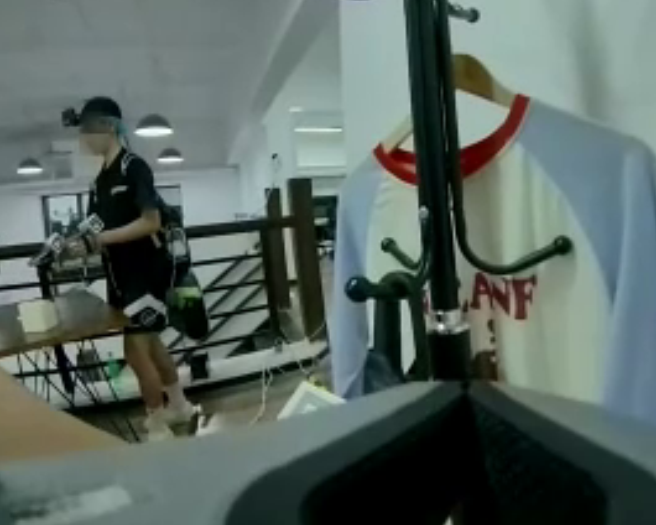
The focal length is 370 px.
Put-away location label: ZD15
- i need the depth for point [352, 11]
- about 128.2cm
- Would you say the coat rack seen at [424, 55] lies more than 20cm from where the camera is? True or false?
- true
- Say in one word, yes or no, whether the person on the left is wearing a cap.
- Yes
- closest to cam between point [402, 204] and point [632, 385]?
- point [632, 385]
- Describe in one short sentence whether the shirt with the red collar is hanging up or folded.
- The shirt is hanging up on a hanger.
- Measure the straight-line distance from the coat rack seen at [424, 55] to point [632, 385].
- about 41.5cm
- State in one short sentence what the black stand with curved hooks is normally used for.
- It is normally used for hanging up coats and other clothes.
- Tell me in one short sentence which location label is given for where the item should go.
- The item should go to location ZD15.
